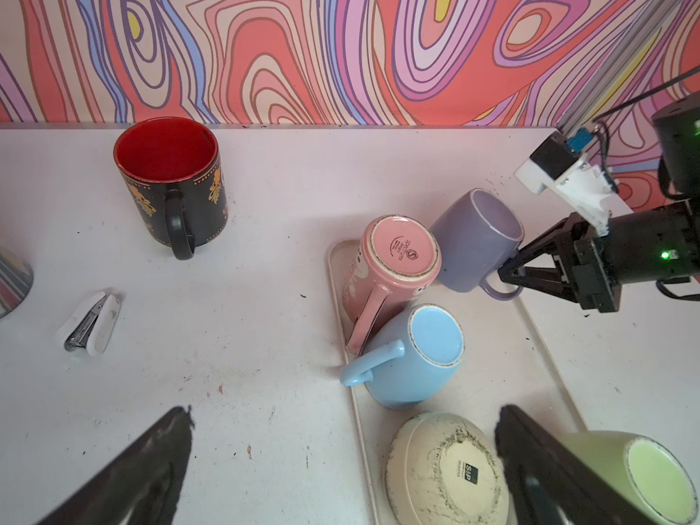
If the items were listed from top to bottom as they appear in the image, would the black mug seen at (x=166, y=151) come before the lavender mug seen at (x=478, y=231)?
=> Yes
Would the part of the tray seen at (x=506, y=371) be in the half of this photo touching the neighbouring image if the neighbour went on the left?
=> No
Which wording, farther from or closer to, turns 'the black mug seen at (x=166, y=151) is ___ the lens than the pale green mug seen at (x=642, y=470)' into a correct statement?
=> Farther from
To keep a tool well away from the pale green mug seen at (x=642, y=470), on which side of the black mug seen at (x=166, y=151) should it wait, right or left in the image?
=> Left
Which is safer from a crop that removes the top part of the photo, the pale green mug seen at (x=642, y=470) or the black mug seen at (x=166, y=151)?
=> The pale green mug
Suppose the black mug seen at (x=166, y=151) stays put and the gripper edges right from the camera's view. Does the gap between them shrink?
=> No
